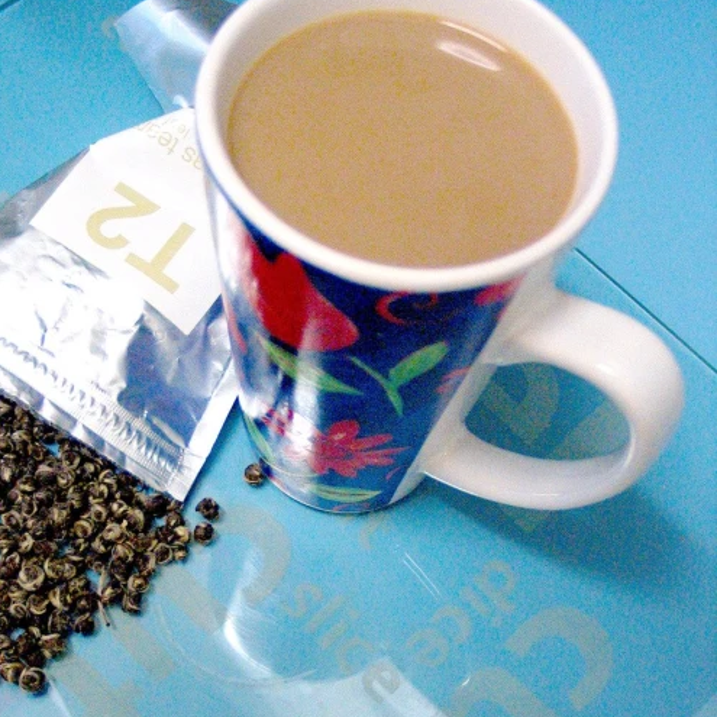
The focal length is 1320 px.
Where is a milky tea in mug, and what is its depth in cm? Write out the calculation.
Pixel: (404, 141)
Edge pixels: (233, 106), (575, 175)
Span in the image = √((575 − 233)² + (175 − 106)²) = 349 px
Physical span ≈ 7.6 cm
Distance = focal length × physical span / span in the image = 1320 × 7.6 / 349 = 28.7 cm
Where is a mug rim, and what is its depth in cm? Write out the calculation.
Pixel: (348, 261)
Edge pixels: (197, 78), (600, 200)
Span in the image = √((600 − 197)² + (200 − 78)²) = 421 px
Physical span ≈ 8.3 cm
Distance = focal length × physical span / span in the image = 1320 × 8.3 / 421 = 26.0 cm
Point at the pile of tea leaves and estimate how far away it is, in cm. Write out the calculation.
Pixel: (44, 539)
Edge pixels: (26, 409), (44, 687)
Span in the image = √((44 − 26)² + (687 − 409)²) = 279 px
Physical span ≈ 8.1 cm
Distance = focal length × physical span / span in the image = 1320 × 8.1 / 279 = 38.3 cm
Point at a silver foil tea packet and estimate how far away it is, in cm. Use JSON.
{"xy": [91, 303], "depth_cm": 39.8}
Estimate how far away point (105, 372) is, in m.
0.392
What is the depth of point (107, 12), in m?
0.469
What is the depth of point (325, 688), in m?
0.380
